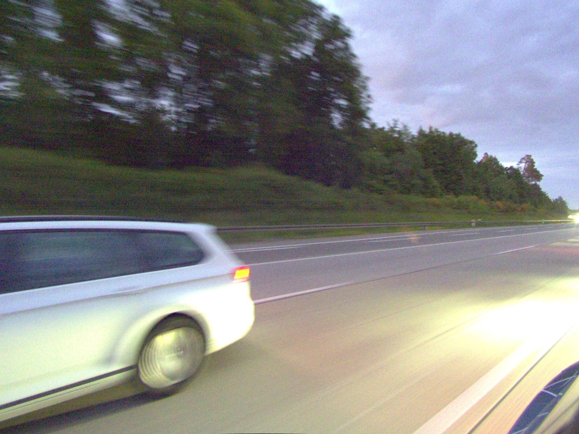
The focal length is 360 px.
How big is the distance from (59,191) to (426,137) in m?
72.9

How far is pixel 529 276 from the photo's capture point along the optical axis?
30.2 ft

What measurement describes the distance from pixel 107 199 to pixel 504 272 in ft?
60.8

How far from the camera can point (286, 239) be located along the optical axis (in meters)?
22.5

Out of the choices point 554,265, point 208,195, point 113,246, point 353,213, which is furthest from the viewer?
point 353,213

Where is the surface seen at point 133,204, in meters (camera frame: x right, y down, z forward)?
(-9.29, -0.70, 20.79)

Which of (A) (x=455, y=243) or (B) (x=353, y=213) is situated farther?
(B) (x=353, y=213)

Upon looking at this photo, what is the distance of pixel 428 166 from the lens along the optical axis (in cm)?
8023

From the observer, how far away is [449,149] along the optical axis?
81712 mm

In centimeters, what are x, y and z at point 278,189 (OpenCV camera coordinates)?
(-101, -228, 3078)

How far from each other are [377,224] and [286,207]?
9175 millimetres

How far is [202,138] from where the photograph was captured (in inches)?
1259

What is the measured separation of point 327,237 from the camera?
81.8 ft

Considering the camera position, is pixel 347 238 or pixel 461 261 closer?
pixel 461 261

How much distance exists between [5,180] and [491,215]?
7823 centimetres

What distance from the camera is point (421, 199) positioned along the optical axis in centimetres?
5479

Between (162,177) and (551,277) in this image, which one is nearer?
(551,277)

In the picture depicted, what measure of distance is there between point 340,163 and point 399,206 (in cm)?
1046

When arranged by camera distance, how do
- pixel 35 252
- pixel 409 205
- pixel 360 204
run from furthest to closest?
pixel 409 205 → pixel 360 204 → pixel 35 252

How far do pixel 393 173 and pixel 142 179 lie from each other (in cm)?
5043

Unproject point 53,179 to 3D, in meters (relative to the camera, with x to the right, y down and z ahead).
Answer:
(-12.26, -1.89, 17.87)

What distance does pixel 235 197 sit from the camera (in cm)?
2641

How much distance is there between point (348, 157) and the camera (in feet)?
158
